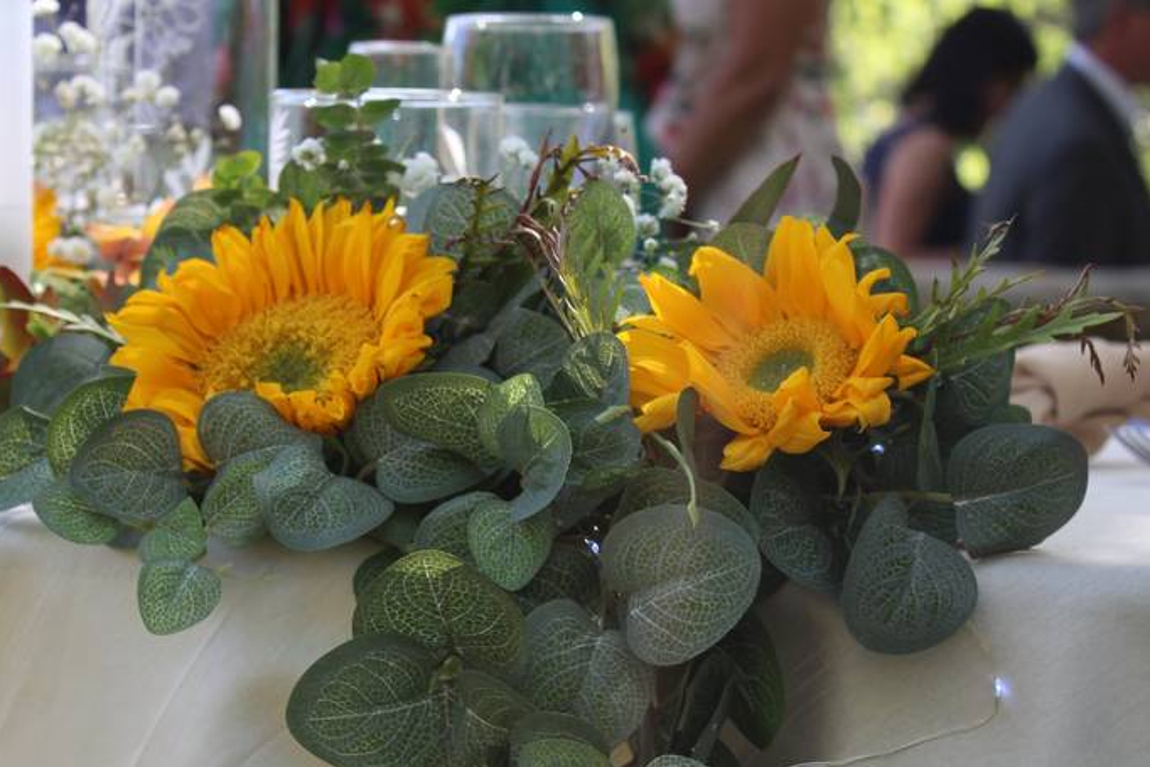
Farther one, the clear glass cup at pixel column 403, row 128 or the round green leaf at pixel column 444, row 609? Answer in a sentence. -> Between the round green leaf at pixel column 444, row 609 and the clear glass cup at pixel column 403, row 128, the one that lies farther from the camera is the clear glass cup.
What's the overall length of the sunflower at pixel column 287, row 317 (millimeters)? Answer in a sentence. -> The length of the sunflower at pixel column 287, row 317 is about 129 mm.
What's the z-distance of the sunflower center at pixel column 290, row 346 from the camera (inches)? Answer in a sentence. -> The camera is separated from the sunflower center at pixel column 290, row 346 by 42.5 in.
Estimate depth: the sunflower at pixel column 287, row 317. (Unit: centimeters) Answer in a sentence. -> The sunflower at pixel column 287, row 317 is at a depth of 108.3 cm.
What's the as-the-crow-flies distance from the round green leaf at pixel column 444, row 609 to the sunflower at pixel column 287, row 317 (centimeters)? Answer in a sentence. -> The round green leaf at pixel column 444, row 609 and the sunflower at pixel column 287, row 317 sit about 16.8 cm from each other.
